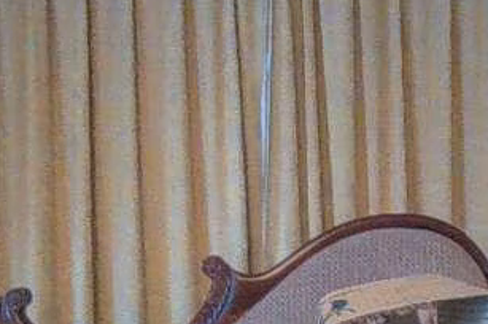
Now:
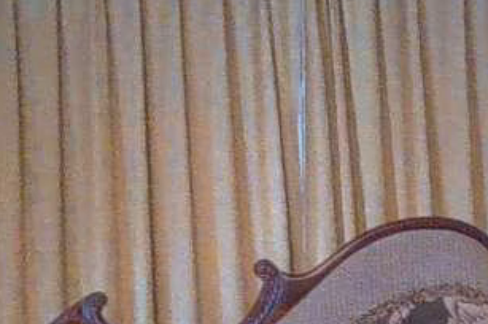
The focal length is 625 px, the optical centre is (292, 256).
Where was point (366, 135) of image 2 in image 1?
[337, 117]
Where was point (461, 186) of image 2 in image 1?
[440, 179]
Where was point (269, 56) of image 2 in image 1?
[231, 22]
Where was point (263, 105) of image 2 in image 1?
[222, 78]
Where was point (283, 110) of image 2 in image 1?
[245, 84]
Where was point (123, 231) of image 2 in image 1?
[60, 214]
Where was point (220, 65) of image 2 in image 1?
[175, 30]
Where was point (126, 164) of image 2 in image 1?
[65, 138]
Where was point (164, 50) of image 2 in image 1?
[112, 9]
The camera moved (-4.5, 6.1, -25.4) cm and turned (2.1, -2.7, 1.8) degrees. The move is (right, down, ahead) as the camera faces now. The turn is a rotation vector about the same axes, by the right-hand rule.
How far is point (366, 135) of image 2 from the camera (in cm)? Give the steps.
Same point in image 1: (337, 117)
Lens distortion: small
With the camera's turn undone = (337, 117) rotated by (-2.1, 2.7, -1.8) degrees = (362, 139)
Parallax in x = 362 - 366 = -4 px, too small to triangulate
Depth ≈ 254.0 cm
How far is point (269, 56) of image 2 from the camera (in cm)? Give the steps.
Same point in image 1: (231, 22)
Lens distortion: small
With the camera's turn undone = (231, 22) rotated by (-2.1, 2.7, -1.8) degrees = (254, 50)
Parallax in x = 254 - 269 = -15 px
Pixels from centre = 254 - 292 = -38 px
Depth = (focal length × move right - pixels from centre × move ahead) / parallax = (625 × (-4.5) - (-38) × (-25.4)) / (-15) = (-2812.5 - 965.2) / (-15) = -3777.7 / (-15) = 251.8 cm
